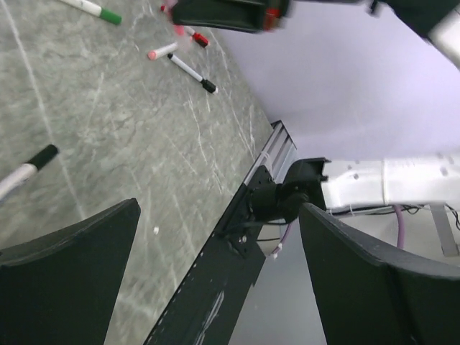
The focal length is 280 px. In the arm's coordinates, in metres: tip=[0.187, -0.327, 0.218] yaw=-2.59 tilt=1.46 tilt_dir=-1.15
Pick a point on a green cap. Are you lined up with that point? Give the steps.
Green cap: pixel (106, 14)
Going straight down, the gripper lands at: (63, 258)
Offset right in the picture ≈ -0.048 m (as if seen from straight overhead; perspective puts the point's pixel right of the landing spot)
Offset up in the picture ≈ 0.304 m
Picture right, in the arm's axes = (cos(yaw), sin(yaw)) = (cos(-2.59), sin(-2.59)) = (-0.852, -0.524)
Picture up, in the arm's axes = (-sin(yaw), cos(yaw)) = (0.524, -0.852)
Move = offset right · picture right + offset up · picture up = -0.048 · (-0.852, -0.524) + 0.304 · (0.524, -0.852) = (0.200, -0.234) m
Target = tip + move = (0.187, -0.327) + (0.200, -0.234) = (0.387, -0.561) m
Distance to move = √(0.200² + (-0.234)²) = 0.308 m
Lined up (within 0.02 m)? 0.308 ≥ 0.02, so no
